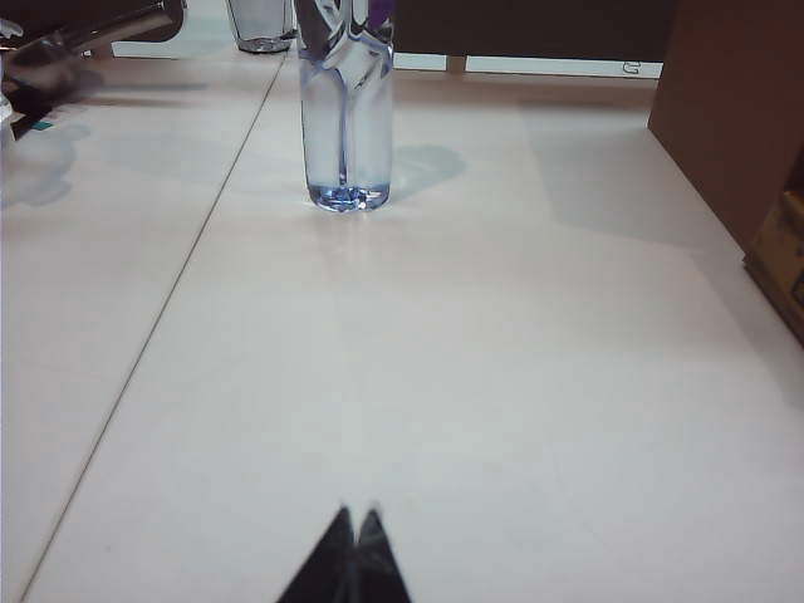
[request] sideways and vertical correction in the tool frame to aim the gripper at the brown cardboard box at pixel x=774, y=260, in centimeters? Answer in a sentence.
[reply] The sideways and vertical offset from the gripper's axis to the brown cardboard box at pixel x=774, y=260 is 22.5 cm to the right and 6.6 cm down.
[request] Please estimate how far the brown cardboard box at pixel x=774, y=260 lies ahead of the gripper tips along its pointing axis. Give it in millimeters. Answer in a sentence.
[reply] Projected onto the approach axis, the distance from the fingertips to the brown cardboard box at pixel x=774, y=260 comes to 252 mm.
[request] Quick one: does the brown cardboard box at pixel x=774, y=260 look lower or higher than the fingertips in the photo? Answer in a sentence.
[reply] The brown cardboard box at pixel x=774, y=260 is higher in the photo.
